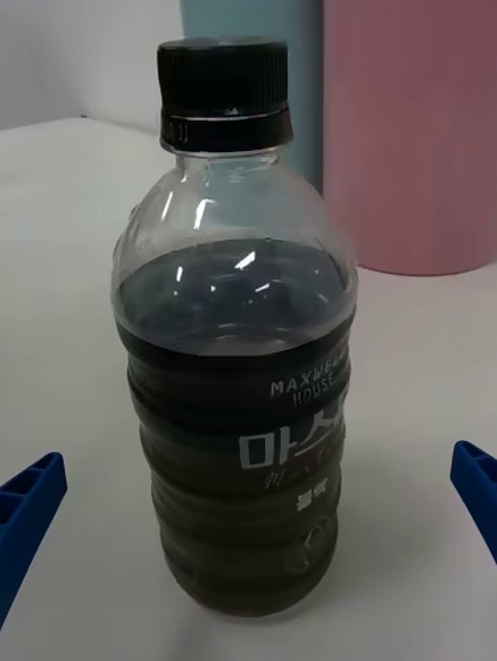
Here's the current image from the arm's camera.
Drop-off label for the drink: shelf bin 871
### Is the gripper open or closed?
It is open.

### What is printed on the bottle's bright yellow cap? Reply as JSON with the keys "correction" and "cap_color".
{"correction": "The bottle's cap is not yellow.", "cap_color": "black"}

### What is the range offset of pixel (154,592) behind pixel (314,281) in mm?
70

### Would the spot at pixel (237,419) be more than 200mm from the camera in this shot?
no

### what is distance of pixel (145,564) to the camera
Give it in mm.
207

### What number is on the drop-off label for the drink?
The drop-off label says shelf bin 871.

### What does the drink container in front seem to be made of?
It seems to be made of clear plastic.

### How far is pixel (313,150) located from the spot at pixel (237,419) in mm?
386

